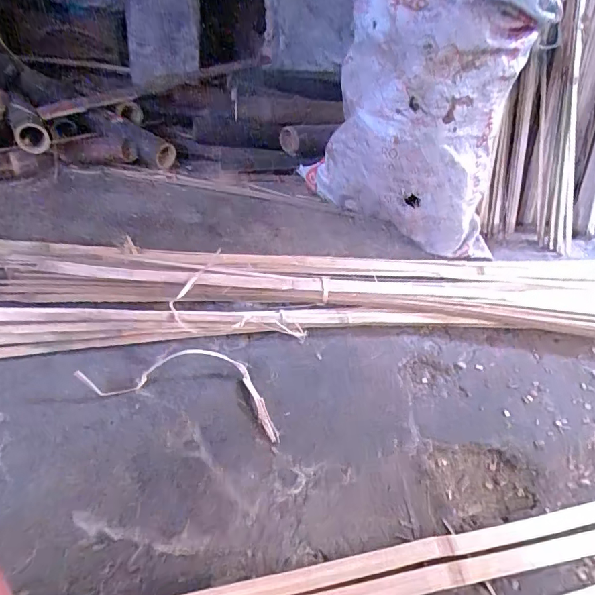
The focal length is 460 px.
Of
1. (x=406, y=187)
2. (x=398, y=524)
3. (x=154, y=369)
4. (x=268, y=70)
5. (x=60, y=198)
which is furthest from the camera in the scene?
(x=268, y=70)

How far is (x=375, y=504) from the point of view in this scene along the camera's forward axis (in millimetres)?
635

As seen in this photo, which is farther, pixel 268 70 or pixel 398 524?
pixel 268 70

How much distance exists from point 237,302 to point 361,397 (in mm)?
313

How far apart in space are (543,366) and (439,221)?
0.39 m

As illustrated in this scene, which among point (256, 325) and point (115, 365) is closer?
point (115, 365)

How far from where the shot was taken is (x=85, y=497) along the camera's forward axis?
58.6cm

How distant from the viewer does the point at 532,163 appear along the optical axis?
1.21m

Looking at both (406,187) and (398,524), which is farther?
(406,187)

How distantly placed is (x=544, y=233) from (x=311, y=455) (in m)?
0.94

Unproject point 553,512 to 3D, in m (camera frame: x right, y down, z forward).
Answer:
(0.363, 0.305, 0.653)

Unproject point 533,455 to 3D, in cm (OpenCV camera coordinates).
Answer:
(37.5, 25.0, 73.3)

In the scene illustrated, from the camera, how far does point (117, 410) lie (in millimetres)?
682

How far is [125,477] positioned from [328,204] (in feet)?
2.64

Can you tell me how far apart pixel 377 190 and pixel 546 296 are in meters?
0.44

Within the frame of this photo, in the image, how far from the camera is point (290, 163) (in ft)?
4.45

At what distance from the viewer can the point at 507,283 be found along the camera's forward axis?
1009mm

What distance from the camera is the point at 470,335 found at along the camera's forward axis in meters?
0.92

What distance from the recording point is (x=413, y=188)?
1.02m

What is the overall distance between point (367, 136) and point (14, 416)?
78.9cm

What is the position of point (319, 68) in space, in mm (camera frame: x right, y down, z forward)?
(71, -739, 1499)

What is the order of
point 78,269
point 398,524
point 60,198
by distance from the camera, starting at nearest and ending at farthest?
point 398,524 → point 78,269 → point 60,198

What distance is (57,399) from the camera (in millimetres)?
690
